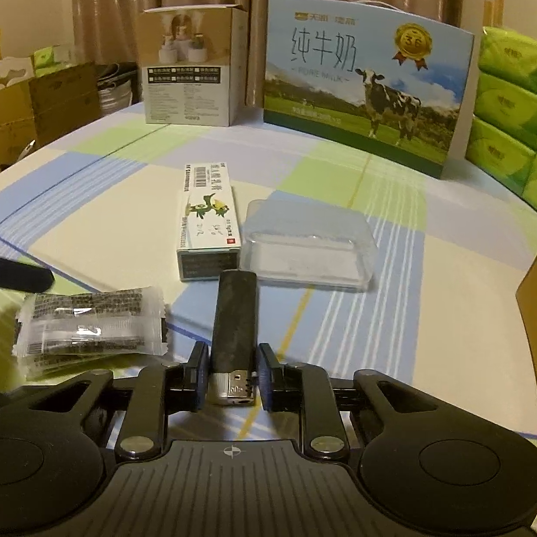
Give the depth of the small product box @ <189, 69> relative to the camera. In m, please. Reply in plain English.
The small product box @ <189, 69> sits 0.380 m from the camera.
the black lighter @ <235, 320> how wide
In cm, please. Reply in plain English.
The black lighter @ <235, 320> is roughly 2.1 cm across.
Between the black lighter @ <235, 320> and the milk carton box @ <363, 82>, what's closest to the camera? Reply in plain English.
Of the milk carton box @ <363, 82> and the black lighter @ <235, 320>, the one nearer the lens is the black lighter.
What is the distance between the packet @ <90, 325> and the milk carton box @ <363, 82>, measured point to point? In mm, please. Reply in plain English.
The real-world distance between the packet @ <90, 325> and the milk carton box @ <363, 82> is approximately 396 mm.
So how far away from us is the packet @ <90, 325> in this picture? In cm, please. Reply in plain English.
The packet @ <90, 325> appears at a camera distance of 15.7 cm.
